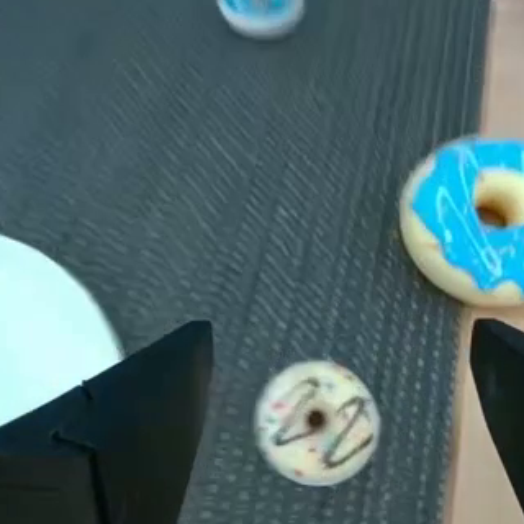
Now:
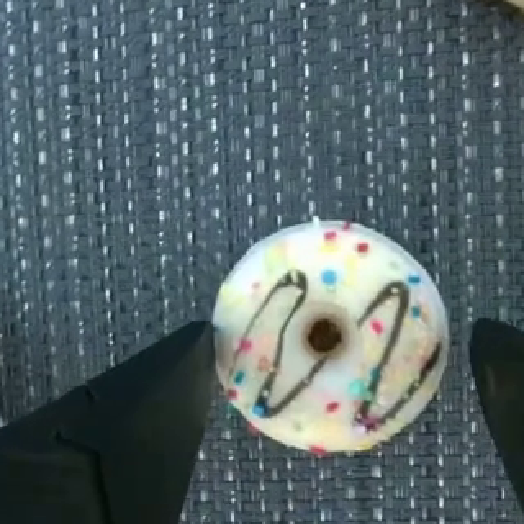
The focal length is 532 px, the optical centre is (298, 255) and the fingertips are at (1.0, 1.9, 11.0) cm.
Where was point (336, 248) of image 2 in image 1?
[337, 372]
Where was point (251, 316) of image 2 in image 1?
[291, 395]
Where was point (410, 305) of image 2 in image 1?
[363, 409]
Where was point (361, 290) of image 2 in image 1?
[342, 396]
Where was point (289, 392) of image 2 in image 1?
[292, 436]
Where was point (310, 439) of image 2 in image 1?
[296, 463]
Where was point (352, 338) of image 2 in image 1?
[330, 420]
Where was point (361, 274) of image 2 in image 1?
[344, 388]
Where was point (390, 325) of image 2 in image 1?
[351, 417]
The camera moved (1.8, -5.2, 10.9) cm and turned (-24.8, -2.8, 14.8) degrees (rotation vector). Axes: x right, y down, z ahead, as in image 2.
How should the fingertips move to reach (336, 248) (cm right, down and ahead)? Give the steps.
Match in image 1: (337, 372)
Lens distortion: small
With the camera's turn undone = (337, 372) rotated by (24.8, 2.8, -14.8) degrees = (362, 123)
Shift in y = 123 - 248 = -125 px
Pixels from centre = 123 - 255 = -132 px
Depth = (focal length * move down - pixels from centre * move ahead) / shift = (532 * (-5.2) - (-132) * 10.9) / (-125) = (-2766.4 - (-1438.8)) / (-125) = -1327.6 / (-125) = 10.6 cm
Right of the camera = (x - centre x) * depth / focal length = (336 - 298) * 10.6 / 532 = 0.8 cm
Down from the camera = (y - centre y) * depth / focal length = (248 - 255) * 10.6 / 532 = -0.1 cm
From the fingertips = (right, down, depth) - fingertips = (0.8, -0.1, 10.6) - (1.0, 1.9, 11.0) = (-0.2, -2.0, -0.4) cm
Would the fingertips close on that exact spot? no
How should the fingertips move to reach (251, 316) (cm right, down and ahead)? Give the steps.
Match in image 1: (291, 395)
Lens distortion: small
With the camera's turn undone = (291, 395) rotated by (24.8, 2.8, -14.8) degrees = (323, 157)
Shift in y = 157 - 316 = -159 px
Pixels from centre = 157 - 255 = -98 px
Depth = (focal length * move down - pixels from centre * move ahead) / shift = (532 * (-5.2) - (-98) * 10.9) / (-159) = (-2766.4 - (-1068.2)) / (-159) = -1698.2 / (-159) = 10.7 cm
Right of the camera = (x - centre x) * depth / focal length = (251 - 298) * 10.7 / 532 = -0.9 cm
Down from the camera = (y - centre y) * depth / focal length = (316 - 255) * 10.7 / 532 = 1.2 cm
From the fingertips = (right, down, depth) - fingertips = (-0.9, 1.2, 10.7) - (1.0, 1.9, 11.0) = (-1.9, -0.7, -0.3) cm
Would the fingertips close on that exact spot? yes
